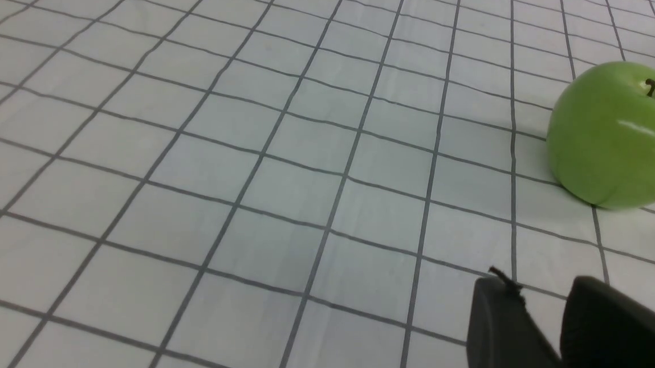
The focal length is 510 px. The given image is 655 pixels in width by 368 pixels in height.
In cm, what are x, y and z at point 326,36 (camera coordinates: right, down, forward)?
(-0.1, -10.7, 37.4)

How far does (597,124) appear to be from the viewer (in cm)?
26.6

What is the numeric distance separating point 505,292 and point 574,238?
7.68 inches

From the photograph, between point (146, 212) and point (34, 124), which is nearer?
point (146, 212)

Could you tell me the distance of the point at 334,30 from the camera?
1.251 ft

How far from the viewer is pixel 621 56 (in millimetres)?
429

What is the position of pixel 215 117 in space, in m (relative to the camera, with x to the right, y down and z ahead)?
(-0.064, -0.038, 0.297)

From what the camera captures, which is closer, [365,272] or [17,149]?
[365,272]

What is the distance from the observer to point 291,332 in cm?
21.4

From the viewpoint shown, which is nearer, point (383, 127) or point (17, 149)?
point (17, 149)

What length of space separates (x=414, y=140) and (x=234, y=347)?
0.164 metres

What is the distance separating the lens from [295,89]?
12.86 inches

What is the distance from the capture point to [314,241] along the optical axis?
0.247m

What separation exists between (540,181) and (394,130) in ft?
0.299

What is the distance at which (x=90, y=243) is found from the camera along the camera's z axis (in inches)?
9.03

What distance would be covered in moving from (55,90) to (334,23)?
0.196 m

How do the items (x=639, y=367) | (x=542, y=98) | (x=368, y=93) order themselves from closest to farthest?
(x=639, y=367) < (x=368, y=93) < (x=542, y=98)

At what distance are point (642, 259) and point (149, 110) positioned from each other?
11.05 inches

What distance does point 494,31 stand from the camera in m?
0.422

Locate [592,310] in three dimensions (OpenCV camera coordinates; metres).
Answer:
(0.051, 0.025, 0.099)

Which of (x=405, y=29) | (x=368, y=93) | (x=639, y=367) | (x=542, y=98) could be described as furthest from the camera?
(x=405, y=29)

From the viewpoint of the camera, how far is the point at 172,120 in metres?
0.289
